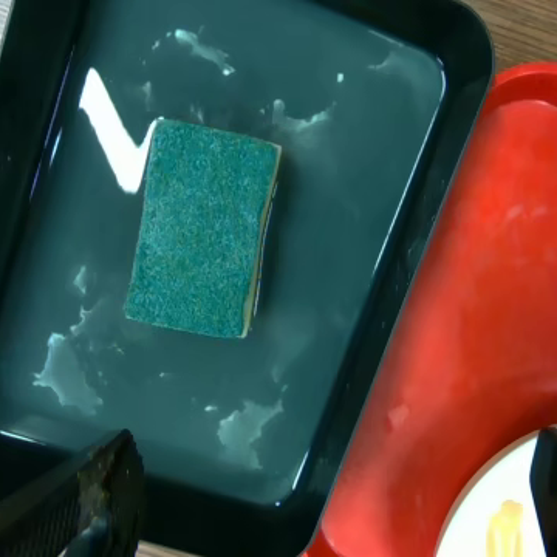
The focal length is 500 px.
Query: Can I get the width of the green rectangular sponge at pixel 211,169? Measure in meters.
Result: roughly 0.05 meters
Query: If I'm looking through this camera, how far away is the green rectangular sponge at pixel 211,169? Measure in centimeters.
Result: roughly 22 centimeters
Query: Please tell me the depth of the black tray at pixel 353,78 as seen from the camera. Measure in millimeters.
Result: roughly 242 millimeters
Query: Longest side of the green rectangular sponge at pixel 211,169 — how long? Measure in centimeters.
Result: roughly 9 centimeters
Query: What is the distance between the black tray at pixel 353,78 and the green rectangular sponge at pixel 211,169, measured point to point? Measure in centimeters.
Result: roughly 8 centimeters
